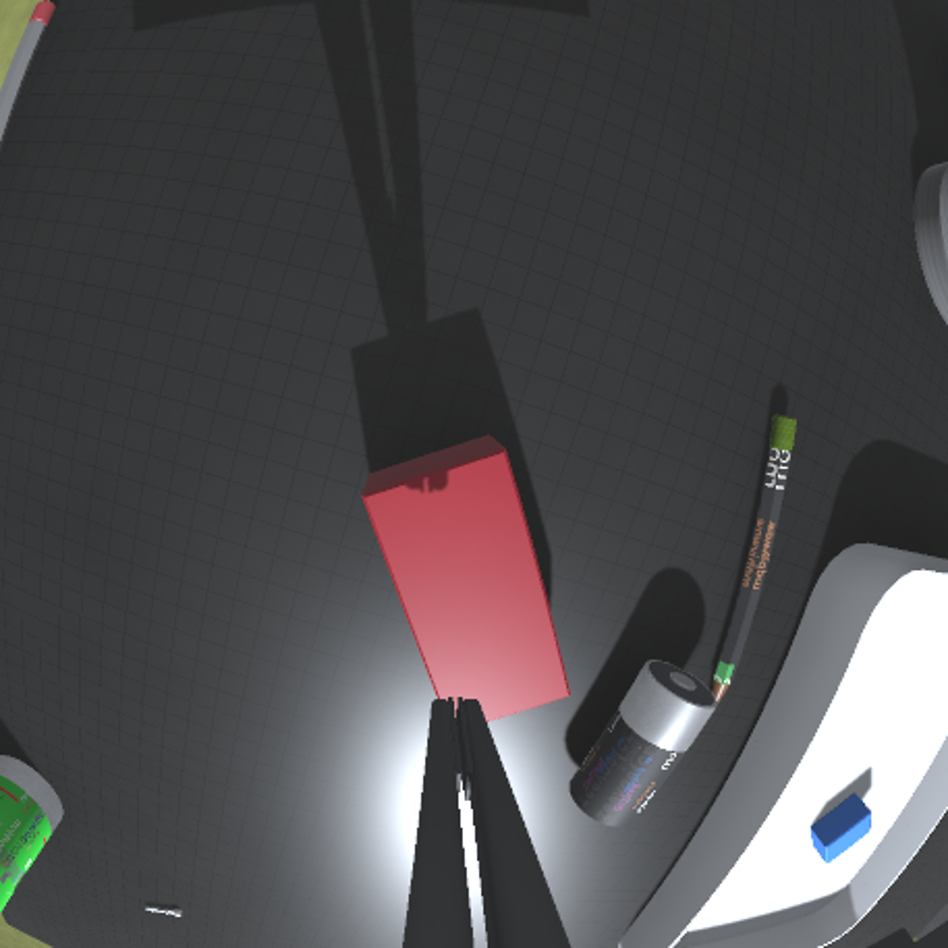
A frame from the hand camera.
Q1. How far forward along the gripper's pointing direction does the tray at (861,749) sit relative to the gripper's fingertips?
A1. about 61 mm

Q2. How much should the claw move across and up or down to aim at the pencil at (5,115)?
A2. left by 169 mm and up by 189 mm

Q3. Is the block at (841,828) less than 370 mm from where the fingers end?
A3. yes

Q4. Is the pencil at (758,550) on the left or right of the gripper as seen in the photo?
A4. right

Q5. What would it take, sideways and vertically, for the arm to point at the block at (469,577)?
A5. right by 6 mm and up by 18 mm

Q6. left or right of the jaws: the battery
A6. right

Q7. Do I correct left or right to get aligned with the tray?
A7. right

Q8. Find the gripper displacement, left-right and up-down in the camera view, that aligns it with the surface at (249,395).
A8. left by 62 mm and up by 67 mm

